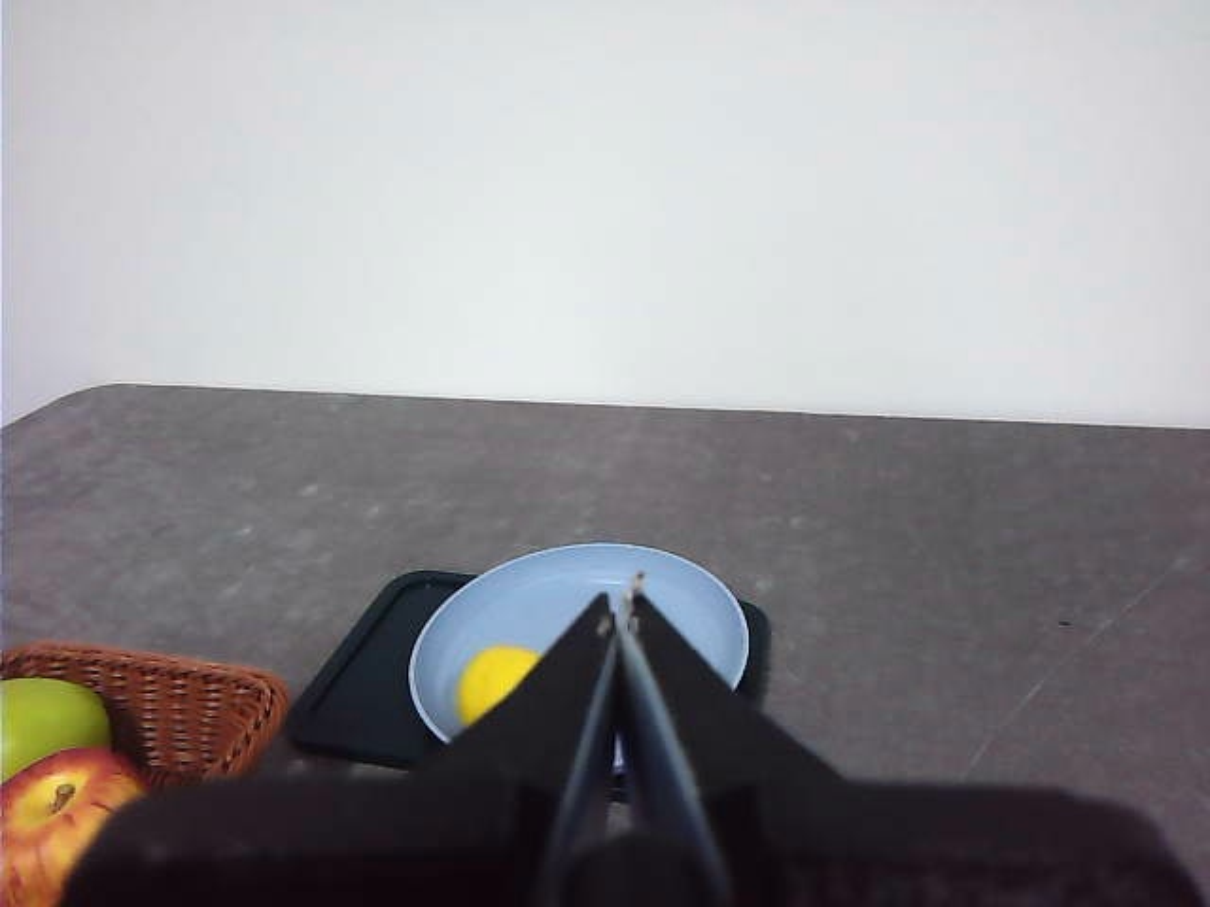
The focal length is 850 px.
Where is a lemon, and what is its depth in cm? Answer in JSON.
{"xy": [498, 669], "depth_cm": 44.3}
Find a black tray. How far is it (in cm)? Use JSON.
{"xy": [354, 713], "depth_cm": 49.9}
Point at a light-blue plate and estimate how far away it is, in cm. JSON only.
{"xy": [526, 599], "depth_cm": 55.8}
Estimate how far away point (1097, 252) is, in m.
0.695
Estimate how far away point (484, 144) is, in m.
0.773
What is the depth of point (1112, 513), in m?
0.631
